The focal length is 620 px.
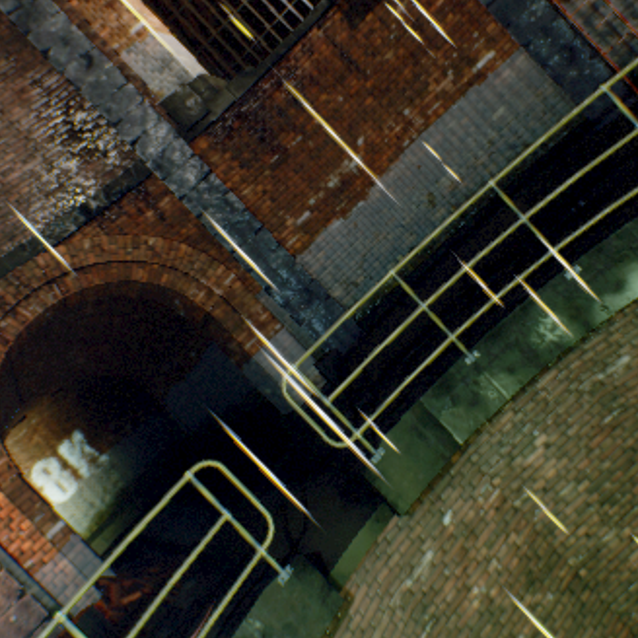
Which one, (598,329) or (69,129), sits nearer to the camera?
(598,329)

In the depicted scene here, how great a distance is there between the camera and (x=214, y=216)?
9.87 m

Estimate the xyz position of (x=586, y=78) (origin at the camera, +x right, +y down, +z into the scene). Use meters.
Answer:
(3.81, -3.42, 8.15)

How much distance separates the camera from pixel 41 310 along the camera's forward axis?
939 centimetres

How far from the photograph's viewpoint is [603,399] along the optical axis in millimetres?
7002

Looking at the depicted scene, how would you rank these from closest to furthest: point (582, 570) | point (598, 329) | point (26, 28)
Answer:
point (598, 329) < point (582, 570) < point (26, 28)

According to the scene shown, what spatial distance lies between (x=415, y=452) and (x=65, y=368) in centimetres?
1386

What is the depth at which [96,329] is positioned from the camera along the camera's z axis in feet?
49.2

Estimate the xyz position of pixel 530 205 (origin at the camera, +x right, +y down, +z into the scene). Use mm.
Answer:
(3208, -1736, 8992)

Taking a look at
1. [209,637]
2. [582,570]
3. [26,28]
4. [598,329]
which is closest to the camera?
[209,637]

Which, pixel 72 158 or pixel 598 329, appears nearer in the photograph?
pixel 598 329

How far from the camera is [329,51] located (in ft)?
31.2

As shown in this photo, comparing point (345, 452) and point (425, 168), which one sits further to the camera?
point (425, 168)

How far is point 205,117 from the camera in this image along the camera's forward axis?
32.4ft

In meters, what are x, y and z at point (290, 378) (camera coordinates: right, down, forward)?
(-0.40, 0.88, 10.16)

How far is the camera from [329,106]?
9.74 m

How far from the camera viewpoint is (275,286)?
392 inches

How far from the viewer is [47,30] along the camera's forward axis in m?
9.66

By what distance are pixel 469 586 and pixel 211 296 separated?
5.53 metres

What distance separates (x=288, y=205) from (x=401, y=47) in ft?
10.1

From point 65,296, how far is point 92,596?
156 inches

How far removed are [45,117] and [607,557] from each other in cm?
990

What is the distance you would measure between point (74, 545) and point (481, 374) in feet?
18.5
